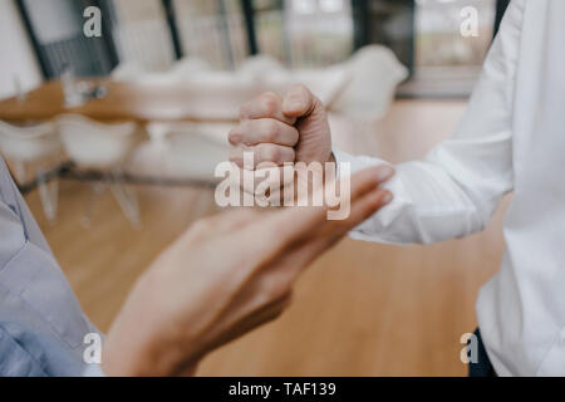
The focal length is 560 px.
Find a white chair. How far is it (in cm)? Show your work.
Position in the image: (102, 157)
Edge pixels: (80, 116), (137, 225)
Apparent size = √((137 − 80)² + (225 − 116)²) = 123 px
True size ≈ 80.0 cm
Depth = focal length × true size / apparent size = 560 × 80.0 / 123 = 364.2 cm
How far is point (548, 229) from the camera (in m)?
1.12
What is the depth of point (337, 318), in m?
2.67
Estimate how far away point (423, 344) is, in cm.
243.0
